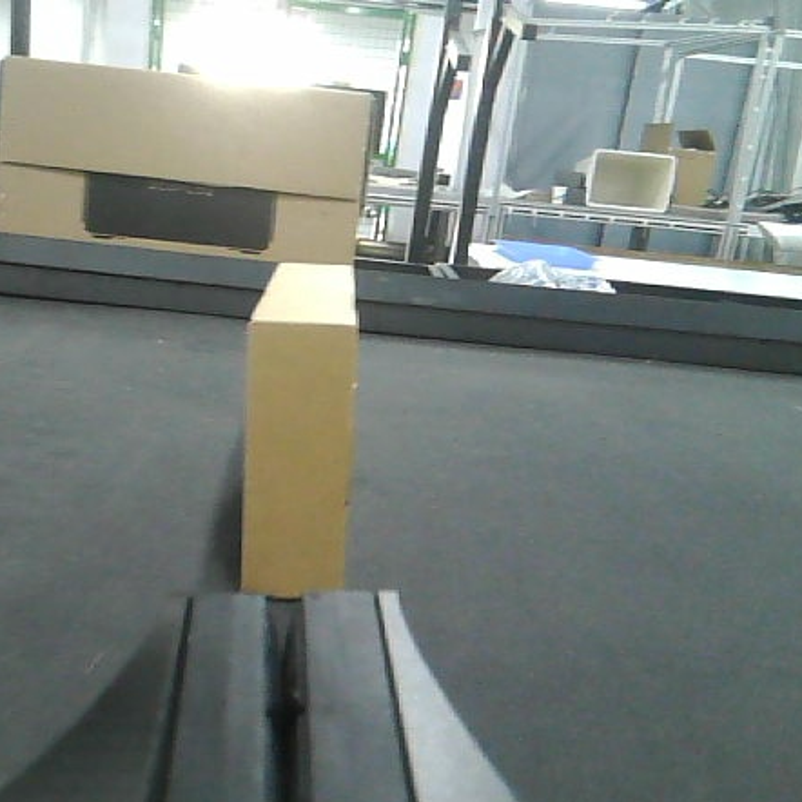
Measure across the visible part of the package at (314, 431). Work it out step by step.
Real size ≈ 5.0 cm
Opposite edges: (246, 429), (353, 433)
Apparent size = √((353 - 246)² + (433 - 429)²) = 107 px
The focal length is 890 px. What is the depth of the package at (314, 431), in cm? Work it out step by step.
Distance = focal length × real size / apparent size = 890 × 5.0 / 107 = 41.6 cm
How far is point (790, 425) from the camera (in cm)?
90.0
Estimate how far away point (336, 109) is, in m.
1.074
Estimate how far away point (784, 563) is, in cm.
58.2
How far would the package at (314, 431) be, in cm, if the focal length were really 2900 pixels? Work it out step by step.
Distance = focal length × real size / apparent size = 2900 × 5.0 / 107 = 135.5 cm
